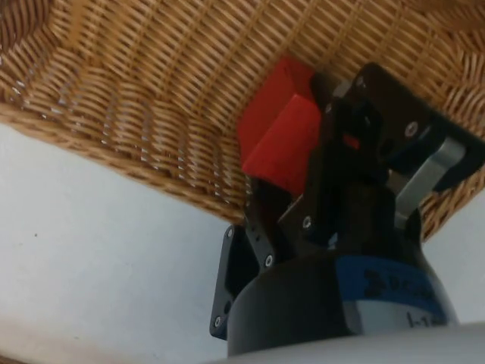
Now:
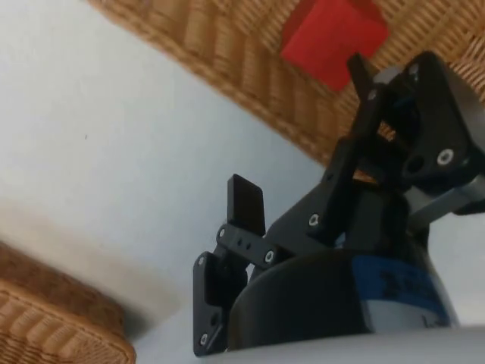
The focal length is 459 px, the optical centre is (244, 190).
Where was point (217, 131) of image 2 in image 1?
[179, 211]
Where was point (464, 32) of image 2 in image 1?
[439, 85]
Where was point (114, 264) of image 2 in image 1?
[92, 351]
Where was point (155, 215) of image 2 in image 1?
[127, 300]
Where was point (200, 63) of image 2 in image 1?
[134, 164]
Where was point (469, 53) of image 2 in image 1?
[448, 106]
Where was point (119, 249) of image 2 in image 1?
[94, 337]
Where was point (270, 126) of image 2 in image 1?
[228, 218]
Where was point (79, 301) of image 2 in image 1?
out of view
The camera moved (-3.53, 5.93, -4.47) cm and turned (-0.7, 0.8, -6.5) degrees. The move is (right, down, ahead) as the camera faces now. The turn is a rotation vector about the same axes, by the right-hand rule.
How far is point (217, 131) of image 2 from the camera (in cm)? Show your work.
Same point in image 1: (179, 211)
Lens distortion: small
Corrected for the turn = (179, 211) rotated by (0.7, -0.8, 6.5) degrees = (171, 198)
Shift in y = 198 - 131 = 67 px
Pixels from centre = 198 - 190 = 8 px
Depth = (focal length * move down - pixels from centre * move ahead) / shift = (459 * 5.93 - 8 * (-4.47)) / 67 = (2721.87 - (-35.76)) / 67 = 2757.63 / 67 = 41.2 cm
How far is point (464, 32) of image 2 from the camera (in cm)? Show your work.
Same point in image 1: (439, 85)
Lens distortion: small
Corrected for the turn = (439, 85) rotated by (0.7, -0.8, 6.5) degrees = (443, 102)
Shift in y = 102 - 32 = 70 px
Pixels from centre = 102 - 190 = -88 px
Depth = (focal length * move down - pixels from centre * move ahead) / shift = (459 * 5.93 - (-88) * (-4.47)) / 70 = (2721.87 - 393.36) / 70 = 2328.51 / 70 = 33.3 cm
